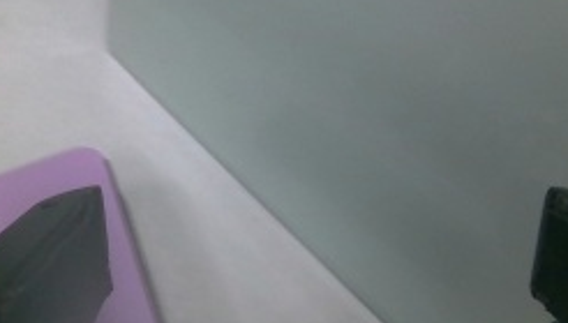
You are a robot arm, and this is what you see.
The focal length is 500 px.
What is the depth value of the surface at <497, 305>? 121mm.
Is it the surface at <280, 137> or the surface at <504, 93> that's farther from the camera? The surface at <280, 137>.
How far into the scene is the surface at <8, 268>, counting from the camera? 67mm.
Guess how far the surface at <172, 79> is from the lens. 193mm.
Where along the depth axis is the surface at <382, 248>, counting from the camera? 142mm.
